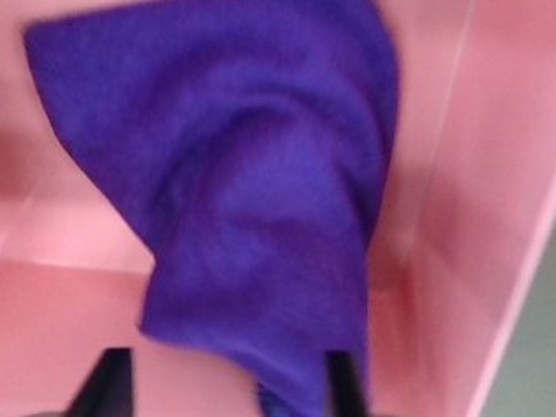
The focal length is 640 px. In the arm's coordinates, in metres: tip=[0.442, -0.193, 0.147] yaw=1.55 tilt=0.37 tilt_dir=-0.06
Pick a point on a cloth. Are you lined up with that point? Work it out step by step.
Cloth: pixel (225, 105)
Spot straight below the gripper: (248, 171)
Error right in the image ~ -0.009 m
Error up in the image ~ 0.023 m
Image right, in the arm's axes = (cos(yaw), sin(yaw)) = (cos(1.55), sin(1.55)) = (0.021, 1.000)
Image up, in the arm's axes = (-sin(yaw), cos(yaw)) = (-1.000, 0.021)
Move = error right * image right + error up * image up = -0.009 * (0.021, 1.000) + 0.023 * (-1.000, 0.021) = (-0.023, -0.009) m
Goal = tip + move = (0.442, -0.193) + (-0.023, -0.009) = (0.419, -0.202) m
Distance to move = sqrt((-0.023)**2 + (-0.009)**2) = 0.025 m
Lined up (within 0.02 m)? 0.025 >= 0.02, so no
